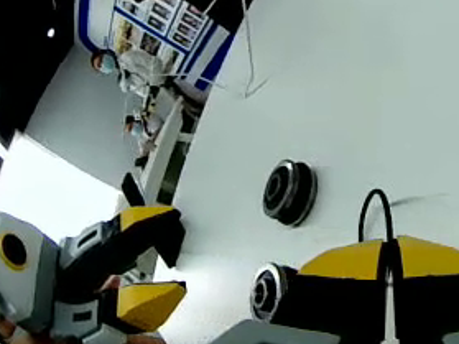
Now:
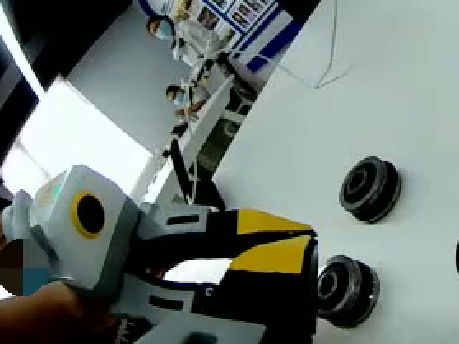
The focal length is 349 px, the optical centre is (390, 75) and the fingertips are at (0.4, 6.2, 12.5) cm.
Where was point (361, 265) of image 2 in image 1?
[287, 271]
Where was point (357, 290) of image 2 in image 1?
[283, 297]
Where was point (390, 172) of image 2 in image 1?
[303, 172]
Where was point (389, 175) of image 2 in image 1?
[301, 176]
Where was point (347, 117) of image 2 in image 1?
[271, 122]
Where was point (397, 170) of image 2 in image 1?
[310, 169]
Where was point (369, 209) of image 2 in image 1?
[288, 213]
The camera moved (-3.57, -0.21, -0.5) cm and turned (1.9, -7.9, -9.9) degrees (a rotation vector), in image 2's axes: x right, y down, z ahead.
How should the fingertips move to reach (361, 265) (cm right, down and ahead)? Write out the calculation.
Same point in image 1: (287, 271)
Lens distortion: too large to triangulate
Depth ≈ 17.3 cm
Right of the camera ≈ -1.6 cm
Down from the camera ≈ 10.6 cm
From the fingertips = (right, down, depth) - fingertips = (-1.6, 10.6, 17.3) - (0.4, 6.2, 12.5) = (-2.0, 4.4, 4.8) cm
Between the fingers? no
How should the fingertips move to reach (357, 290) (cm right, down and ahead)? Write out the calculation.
Same point in image 1: (283, 297)
Lens distortion: too large to triangulate
Depth ≈ 15.8 cm
Right of the camera ≈ -1.7 cm
Down from the camera ≈ 11.3 cm
From the fingertips = (right, down, depth) - fingertips = (-1.7, 11.3, 15.8) - (0.4, 6.2, 12.5) = (-2.1, 5.1, 3.3) cm
Between the fingers? no
